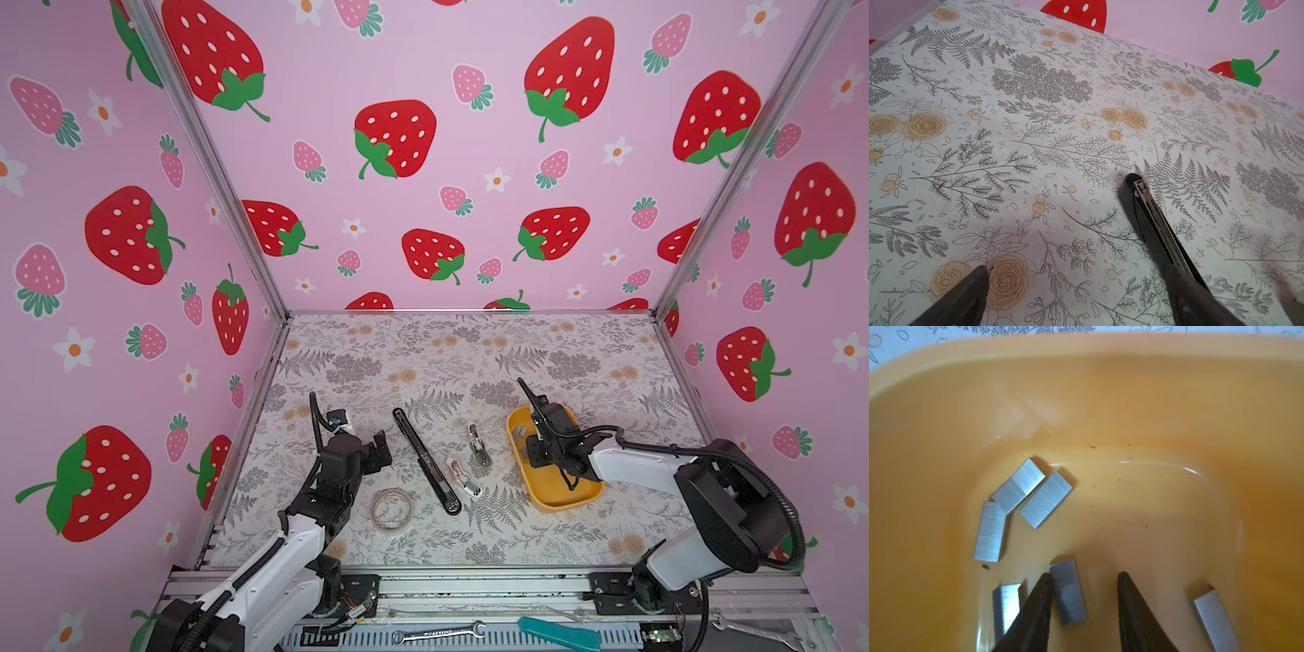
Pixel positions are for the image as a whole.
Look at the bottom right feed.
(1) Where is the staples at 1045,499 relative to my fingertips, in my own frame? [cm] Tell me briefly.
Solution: Roughly 1.8 centimetres left, 3.3 centimetres up and 2.0 centimetres forward.
